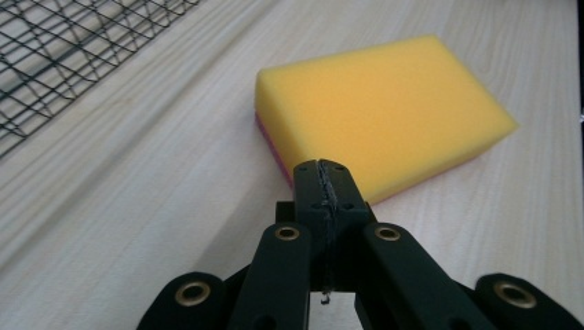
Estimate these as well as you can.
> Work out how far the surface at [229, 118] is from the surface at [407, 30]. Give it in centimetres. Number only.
14.9
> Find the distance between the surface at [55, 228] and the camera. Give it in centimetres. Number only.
11.6
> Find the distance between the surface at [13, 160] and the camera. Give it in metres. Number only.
0.125
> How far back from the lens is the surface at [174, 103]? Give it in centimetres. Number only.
15.2
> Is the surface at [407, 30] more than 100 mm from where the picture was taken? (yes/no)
yes
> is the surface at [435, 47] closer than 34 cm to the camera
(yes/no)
yes
